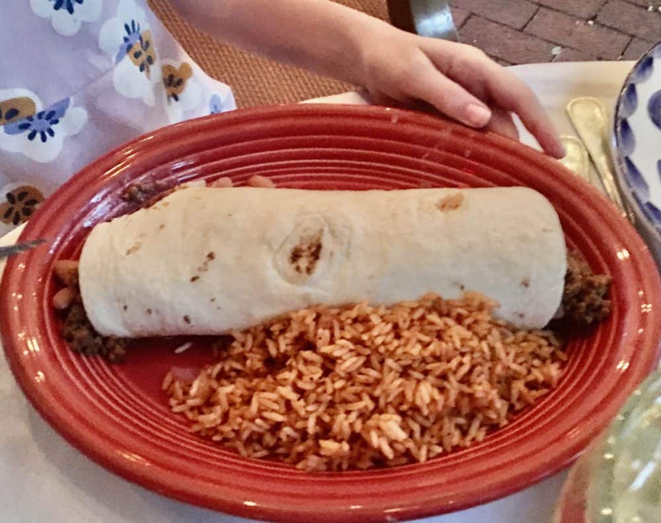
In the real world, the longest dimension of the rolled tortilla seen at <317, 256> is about 0.217 metres.
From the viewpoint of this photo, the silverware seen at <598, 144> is 0.519 metres away.
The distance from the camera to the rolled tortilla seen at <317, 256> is 0.468 metres.
